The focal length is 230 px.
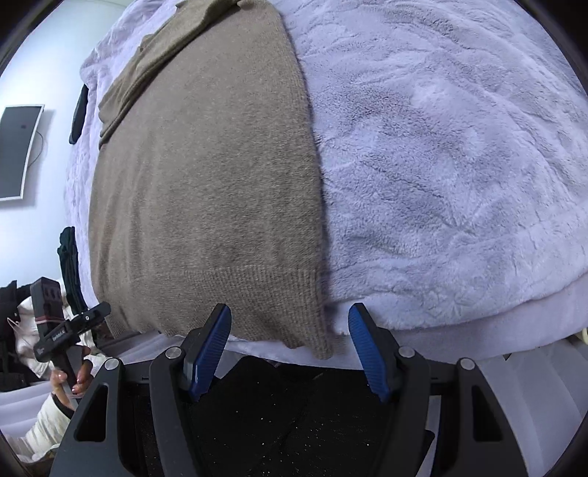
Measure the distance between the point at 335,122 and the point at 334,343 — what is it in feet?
0.43

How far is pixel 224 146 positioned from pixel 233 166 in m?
0.02

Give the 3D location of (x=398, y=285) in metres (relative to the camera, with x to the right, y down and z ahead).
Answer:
(0.055, 0.018, 0.103)

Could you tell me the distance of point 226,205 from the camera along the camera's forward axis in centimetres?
12.1

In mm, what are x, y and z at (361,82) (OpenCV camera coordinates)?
(36, -85, 87)

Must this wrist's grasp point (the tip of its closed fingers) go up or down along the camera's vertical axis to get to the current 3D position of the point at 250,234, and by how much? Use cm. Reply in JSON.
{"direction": "up", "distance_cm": 4.4}

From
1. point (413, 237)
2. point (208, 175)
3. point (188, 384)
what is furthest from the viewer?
point (208, 175)

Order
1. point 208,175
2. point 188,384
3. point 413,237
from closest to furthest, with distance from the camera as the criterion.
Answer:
point 188,384, point 413,237, point 208,175

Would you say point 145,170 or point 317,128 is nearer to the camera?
point 317,128

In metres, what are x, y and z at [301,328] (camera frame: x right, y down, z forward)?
(0.007, 0.045, 0.121)

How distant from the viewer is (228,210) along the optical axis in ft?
0.40

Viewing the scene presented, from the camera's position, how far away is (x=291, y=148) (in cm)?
10.2

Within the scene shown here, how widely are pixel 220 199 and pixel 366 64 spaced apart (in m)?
0.11

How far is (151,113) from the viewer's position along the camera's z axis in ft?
0.63

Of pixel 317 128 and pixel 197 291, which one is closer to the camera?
pixel 317 128

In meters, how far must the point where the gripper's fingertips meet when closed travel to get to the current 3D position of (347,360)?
0.06

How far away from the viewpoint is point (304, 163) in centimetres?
10.0

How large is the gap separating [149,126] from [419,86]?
10.23 inches

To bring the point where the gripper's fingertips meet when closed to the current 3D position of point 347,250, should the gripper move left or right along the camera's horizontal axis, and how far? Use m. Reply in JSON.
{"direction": "right", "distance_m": 0.027}

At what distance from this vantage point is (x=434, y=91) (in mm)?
71

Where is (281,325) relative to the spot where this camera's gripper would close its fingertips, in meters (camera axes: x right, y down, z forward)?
(-0.006, 0.009, 0.001)

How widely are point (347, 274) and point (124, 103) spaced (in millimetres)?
402

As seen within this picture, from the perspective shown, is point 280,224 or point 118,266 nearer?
point 280,224

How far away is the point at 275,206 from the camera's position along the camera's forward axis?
0.11 meters

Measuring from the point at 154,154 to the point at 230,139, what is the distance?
0.11 metres

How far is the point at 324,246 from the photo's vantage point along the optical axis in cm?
11.1

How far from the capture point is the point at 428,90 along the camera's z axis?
7.2 centimetres
